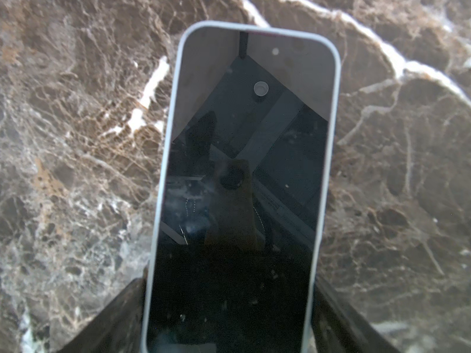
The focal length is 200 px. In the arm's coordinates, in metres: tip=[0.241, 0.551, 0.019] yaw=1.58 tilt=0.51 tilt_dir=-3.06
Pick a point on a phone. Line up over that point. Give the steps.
Phone: at (238, 226)
Where the gripper would land: (225, 287)
Error right in the picture ~ 0.006 m
Error up in the picture ~ 0.028 m
Picture right, in the arm's axes = (cos(yaw), sin(yaw)) = (cos(1.58), sin(1.58)) = (-0.009, 1.000)
Picture up, in the arm's axes = (-sin(yaw), cos(yaw)) = (-1.000, -0.009)
Move = error right * picture right + error up * picture up = 0.006 * (-0.009, 1.000) + 0.028 * (-1.000, -0.009) = (-0.028, 0.006) m
Goal = tip + move = (0.241, 0.551) + (-0.028, 0.006) = (0.213, 0.557) m
Distance to move = sqrt((-0.028)**2 + 0.006**2) = 0.029 m
Already lined up (within 0.02 m)? 0.029 >= 0.02, so no
